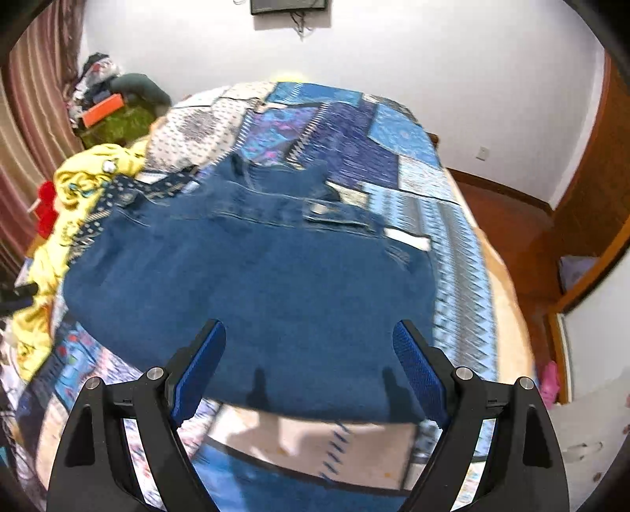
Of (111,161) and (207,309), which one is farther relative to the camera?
(111,161)

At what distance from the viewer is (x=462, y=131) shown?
1124 mm

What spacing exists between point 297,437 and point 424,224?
1.051ft

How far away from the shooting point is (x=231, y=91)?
55.6 centimetres

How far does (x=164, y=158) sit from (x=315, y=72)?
1.057m

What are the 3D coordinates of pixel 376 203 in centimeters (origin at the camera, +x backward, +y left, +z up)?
(-38.3, -11.5, 9.6)

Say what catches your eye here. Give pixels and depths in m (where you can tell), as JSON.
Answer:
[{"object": "folded blue denim garment", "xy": [252, 284], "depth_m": 0.245}, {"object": "orange box", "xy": [104, 108]}, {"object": "striped curtain", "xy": [35, 98]}, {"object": "wooden floor", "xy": [508, 220], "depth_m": 1.167}, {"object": "yellow garment", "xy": [79, 181]}, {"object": "patchwork bedspread", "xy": [354, 130], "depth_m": 0.481}]

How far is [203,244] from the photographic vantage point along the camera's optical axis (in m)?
0.268

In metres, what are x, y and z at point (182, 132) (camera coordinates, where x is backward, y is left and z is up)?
(-0.490, 0.311, 0.323)

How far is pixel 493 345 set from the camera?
19.6cm

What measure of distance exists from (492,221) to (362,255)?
1422mm

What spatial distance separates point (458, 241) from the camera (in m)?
0.302

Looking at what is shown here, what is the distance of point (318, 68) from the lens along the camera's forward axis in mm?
1030

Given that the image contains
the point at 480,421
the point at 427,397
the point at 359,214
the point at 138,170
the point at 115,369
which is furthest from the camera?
the point at 138,170

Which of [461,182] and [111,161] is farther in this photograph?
[461,182]

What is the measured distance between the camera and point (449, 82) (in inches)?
35.77

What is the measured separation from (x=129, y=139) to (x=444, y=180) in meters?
1.693

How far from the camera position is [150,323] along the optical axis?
0.210 meters
